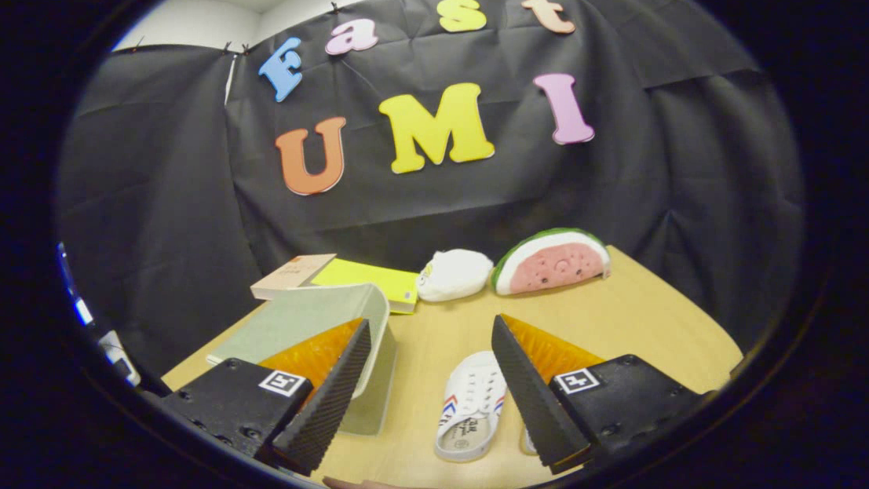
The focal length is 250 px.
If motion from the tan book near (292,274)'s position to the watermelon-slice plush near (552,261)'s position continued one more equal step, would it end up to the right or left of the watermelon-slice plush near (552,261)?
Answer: right
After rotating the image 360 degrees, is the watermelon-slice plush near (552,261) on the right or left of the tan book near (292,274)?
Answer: right
